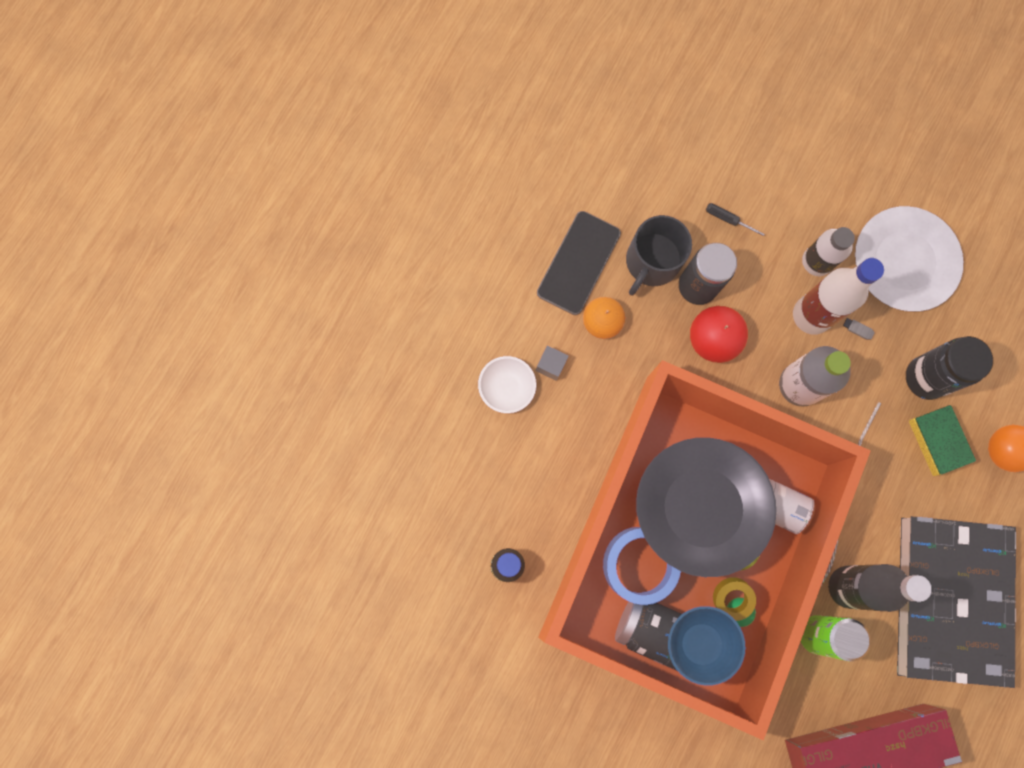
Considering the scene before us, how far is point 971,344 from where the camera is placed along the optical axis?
1.393 meters

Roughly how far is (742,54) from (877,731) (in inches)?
39.46

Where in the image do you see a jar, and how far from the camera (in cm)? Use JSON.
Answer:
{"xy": [949, 367], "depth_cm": 139.2}

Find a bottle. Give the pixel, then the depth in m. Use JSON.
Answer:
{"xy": [836, 296], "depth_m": 1.385}

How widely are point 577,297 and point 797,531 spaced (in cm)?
45.0

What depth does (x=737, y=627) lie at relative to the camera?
52.52 inches

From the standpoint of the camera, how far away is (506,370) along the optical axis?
4.916ft

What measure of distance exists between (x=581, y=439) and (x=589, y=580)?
19.8 cm

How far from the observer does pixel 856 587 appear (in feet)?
4.459

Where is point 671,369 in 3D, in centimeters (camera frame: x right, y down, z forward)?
(21.3, -1.9, 139.2)

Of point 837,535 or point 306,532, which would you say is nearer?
point 837,535

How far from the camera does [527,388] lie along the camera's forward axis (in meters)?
1.490

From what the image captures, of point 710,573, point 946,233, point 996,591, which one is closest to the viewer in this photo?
point 710,573

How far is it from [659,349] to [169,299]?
0.713 meters

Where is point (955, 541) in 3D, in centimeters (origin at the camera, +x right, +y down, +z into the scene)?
(61.7, 21.9, 145.2)

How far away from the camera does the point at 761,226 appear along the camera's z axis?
1.561 meters

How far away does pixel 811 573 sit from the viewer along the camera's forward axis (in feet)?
4.455

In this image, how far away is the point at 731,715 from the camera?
1.312 meters

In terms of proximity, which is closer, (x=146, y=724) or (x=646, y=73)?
(x=146, y=724)
